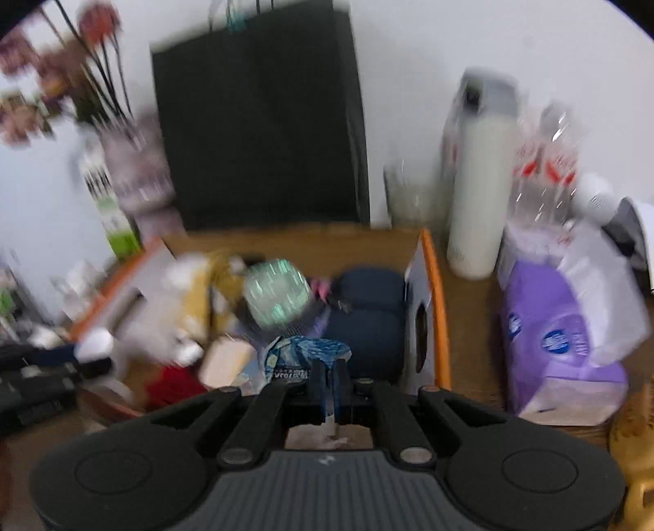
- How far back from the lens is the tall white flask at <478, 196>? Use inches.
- 10.7 inches.
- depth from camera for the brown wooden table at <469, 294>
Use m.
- 0.314 metres.
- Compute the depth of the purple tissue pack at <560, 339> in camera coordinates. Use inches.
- 6.6 inches.
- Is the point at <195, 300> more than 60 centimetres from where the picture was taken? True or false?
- False.
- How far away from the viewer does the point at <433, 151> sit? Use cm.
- 36.9 centimetres.
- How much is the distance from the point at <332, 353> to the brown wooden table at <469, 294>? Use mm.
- 228 millimetres.
